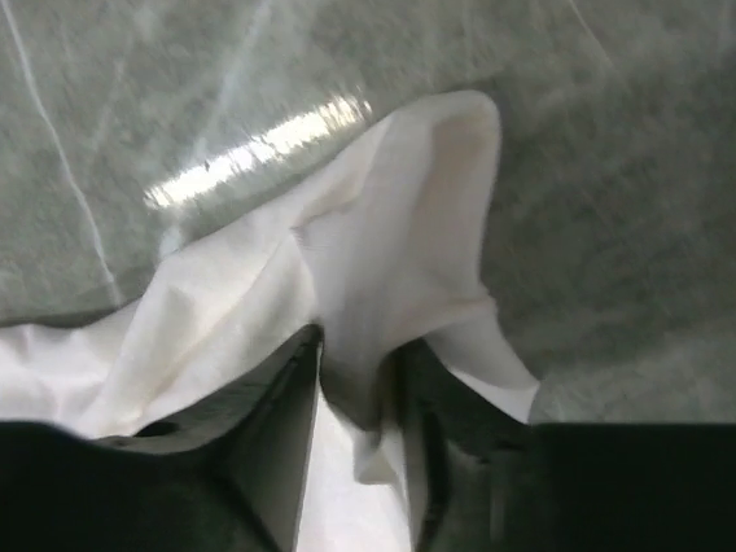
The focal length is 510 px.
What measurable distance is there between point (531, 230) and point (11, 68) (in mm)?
153

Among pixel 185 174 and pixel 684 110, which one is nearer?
pixel 684 110

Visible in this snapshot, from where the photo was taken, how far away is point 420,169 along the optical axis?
0.12m

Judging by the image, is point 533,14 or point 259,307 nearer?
point 533,14

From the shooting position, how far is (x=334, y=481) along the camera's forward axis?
16.8cm

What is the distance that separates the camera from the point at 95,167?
153mm

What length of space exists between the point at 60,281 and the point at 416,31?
0.461 ft

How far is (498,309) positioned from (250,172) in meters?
0.08

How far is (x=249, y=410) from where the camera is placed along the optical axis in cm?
8.5

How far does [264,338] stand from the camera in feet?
0.49

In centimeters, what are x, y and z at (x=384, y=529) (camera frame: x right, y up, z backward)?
(0.5, -8.5, -17.0)

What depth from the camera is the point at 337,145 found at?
0.13m

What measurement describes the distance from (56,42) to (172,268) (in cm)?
6.9

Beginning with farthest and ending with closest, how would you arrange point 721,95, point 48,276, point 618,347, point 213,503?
point 48,276, point 618,347, point 721,95, point 213,503

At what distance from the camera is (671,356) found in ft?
0.44

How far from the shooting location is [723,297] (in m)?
0.13

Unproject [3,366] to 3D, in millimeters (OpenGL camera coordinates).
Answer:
(-133, -33, -186)

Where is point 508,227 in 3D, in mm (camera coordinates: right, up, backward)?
(37, 13, -132)

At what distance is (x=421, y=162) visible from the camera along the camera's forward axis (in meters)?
0.12

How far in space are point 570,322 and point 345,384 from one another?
63 millimetres

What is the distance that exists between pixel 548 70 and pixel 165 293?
121 mm

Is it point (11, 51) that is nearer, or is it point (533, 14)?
point (533, 14)

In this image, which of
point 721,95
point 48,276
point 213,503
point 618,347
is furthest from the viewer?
point 48,276
